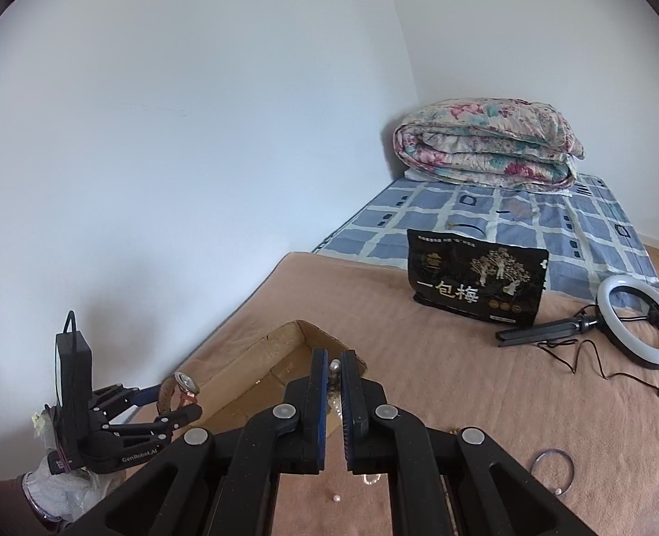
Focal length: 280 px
Can you see whether the loose pearl at <336, 498> or the spot at pixel <548, 314> is farther from the camera? Answer in a sentence.
Answer:
Of the loose pearl at <336, 498> and the spot at pixel <548, 314>, the more remote from the camera is the spot at pixel <548, 314>.
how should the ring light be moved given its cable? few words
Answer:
gently, without tugging the cable
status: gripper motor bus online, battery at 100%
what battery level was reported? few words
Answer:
100%
is the box at <289, 344> further away than 0.2 m from cam
(yes/no)
Answer:
Yes
Could you check if the watch at <179, 390> is closer to the camera than 0.53 m? (yes/no)
Answer:
Yes
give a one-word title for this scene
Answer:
Bedroom
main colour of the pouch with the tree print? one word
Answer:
black
